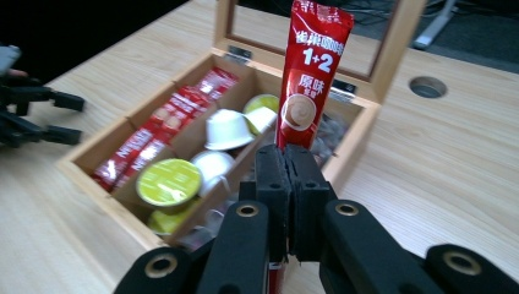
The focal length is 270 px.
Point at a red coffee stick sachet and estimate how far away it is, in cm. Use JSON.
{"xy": [309, 76], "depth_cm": 9.6}
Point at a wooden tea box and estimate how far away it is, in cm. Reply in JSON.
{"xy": [358, 143], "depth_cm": 24.5}
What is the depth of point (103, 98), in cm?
43.4
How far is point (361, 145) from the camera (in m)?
0.273
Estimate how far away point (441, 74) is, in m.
0.390
